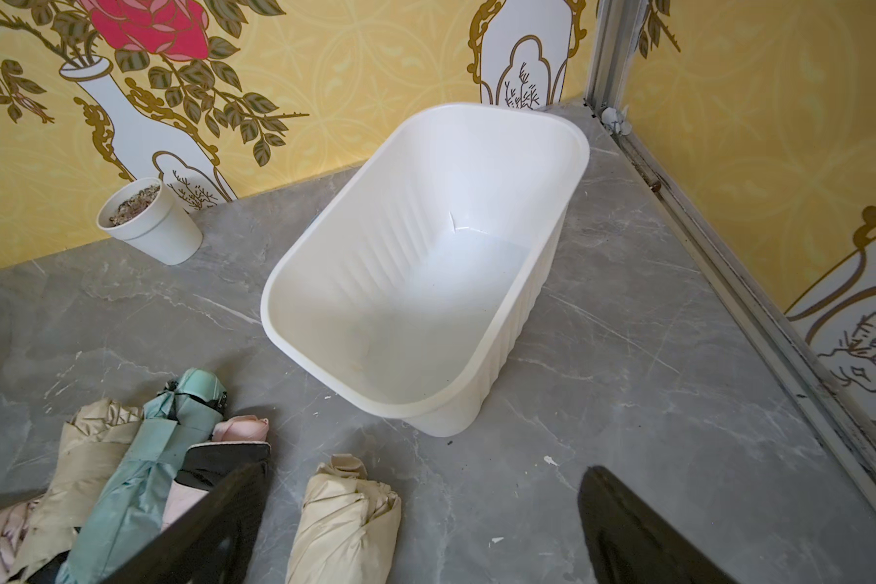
| lateral correction for the deep white plastic storage box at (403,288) | Left 0.5 in. |
| planar TCP move to the beige fabric umbrella at (351,512) | Left 1.7 in / down 5.5 in. |
| TCP to the beige fabric umbrella at (351,512) along tool axis | 3.1 in. |
